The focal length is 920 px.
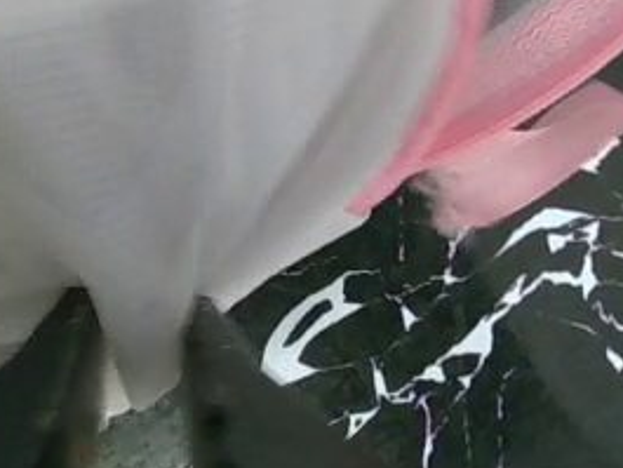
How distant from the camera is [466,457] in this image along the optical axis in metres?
0.190

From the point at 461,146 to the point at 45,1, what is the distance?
2.95 inches

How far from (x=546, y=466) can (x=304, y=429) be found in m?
0.118

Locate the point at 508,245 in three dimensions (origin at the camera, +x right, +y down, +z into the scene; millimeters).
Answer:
(35, 2, 176)

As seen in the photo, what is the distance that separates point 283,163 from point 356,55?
0.020 meters

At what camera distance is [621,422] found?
7.83 inches

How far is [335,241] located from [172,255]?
0.033 meters

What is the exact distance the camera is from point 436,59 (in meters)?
0.151

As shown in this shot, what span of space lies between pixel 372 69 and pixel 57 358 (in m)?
0.070

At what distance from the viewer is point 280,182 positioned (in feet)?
0.488

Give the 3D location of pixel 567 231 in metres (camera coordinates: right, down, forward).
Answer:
(0.046, -0.001, 0.179)

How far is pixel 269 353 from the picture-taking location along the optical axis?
0.168 metres

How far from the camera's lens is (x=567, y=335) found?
0.187 m

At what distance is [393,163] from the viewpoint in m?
0.158

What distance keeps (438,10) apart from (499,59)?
0.054ft

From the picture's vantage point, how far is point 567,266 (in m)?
0.182

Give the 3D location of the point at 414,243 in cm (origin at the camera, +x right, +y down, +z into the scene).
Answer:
(1.8, 0.2, 17.0)

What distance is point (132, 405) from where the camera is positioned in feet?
0.503

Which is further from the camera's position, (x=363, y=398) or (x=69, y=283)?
(x=363, y=398)
